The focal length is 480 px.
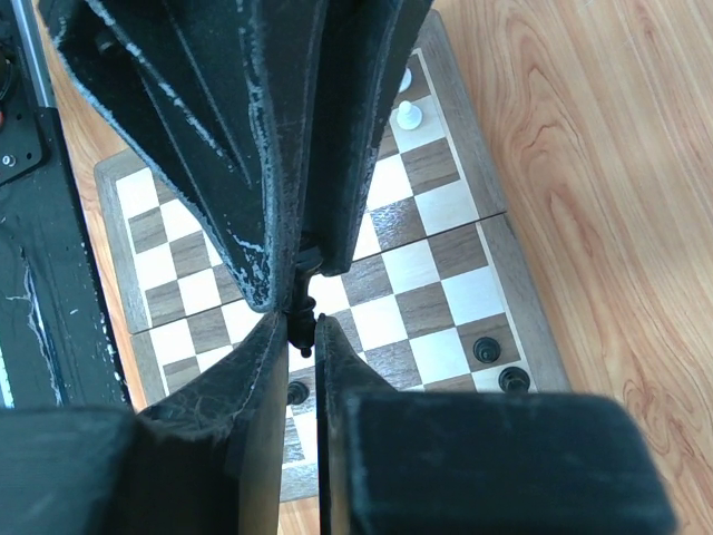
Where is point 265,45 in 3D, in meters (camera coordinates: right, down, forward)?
(-0.015, -0.037, 0.078)

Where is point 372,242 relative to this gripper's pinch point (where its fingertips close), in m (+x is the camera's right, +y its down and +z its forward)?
(0.027, -0.034, 0.169)

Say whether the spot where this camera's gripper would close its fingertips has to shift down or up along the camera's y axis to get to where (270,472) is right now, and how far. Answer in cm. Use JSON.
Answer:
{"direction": "down", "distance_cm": 2.5}

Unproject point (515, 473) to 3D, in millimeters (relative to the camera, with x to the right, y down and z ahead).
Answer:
(10, 14, 32)

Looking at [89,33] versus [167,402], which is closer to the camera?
[167,402]

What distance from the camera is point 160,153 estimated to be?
4.52 inches

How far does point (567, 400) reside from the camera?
0.118ft

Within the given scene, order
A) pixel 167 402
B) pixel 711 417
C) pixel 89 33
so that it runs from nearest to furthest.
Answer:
1. pixel 167 402
2. pixel 89 33
3. pixel 711 417

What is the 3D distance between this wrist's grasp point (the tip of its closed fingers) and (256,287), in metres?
0.032

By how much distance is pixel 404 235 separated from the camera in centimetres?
31.3

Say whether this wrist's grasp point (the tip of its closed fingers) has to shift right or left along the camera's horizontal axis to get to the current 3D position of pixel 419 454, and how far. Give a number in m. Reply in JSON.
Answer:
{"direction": "right", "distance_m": 0.021}

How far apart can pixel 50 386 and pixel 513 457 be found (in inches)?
18.68

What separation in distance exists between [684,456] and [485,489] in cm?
33.8

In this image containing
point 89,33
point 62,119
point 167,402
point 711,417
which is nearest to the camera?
point 167,402

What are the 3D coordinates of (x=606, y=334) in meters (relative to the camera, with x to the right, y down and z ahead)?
(0.155, 0.042, 0.308)

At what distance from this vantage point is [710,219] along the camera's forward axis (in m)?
0.297

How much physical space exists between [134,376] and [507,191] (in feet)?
1.063

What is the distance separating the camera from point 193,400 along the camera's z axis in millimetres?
80

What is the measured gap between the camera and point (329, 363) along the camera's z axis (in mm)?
101

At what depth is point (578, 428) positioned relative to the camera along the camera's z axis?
34mm

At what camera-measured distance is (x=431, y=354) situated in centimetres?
30.7

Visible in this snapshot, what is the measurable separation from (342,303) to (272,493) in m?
0.219

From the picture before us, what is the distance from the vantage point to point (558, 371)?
0.951 ft

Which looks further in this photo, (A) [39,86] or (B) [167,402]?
(A) [39,86]

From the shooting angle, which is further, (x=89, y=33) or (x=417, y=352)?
(x=417, y=352)

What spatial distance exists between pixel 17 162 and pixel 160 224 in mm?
184

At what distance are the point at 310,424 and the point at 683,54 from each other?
0.330 meters
